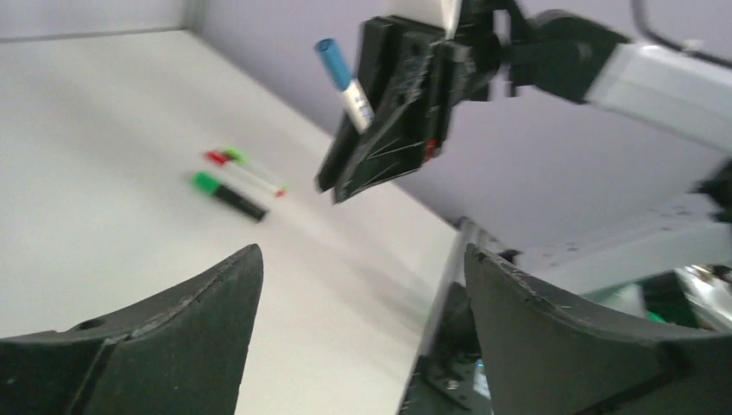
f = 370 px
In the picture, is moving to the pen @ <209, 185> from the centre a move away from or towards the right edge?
Away from
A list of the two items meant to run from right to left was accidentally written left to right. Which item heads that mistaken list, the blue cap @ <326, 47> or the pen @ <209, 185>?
The pen
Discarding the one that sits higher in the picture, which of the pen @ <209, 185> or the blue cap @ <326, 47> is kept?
The pen
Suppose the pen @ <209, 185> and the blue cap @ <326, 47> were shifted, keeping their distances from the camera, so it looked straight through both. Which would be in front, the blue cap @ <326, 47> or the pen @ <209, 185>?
The blue cap
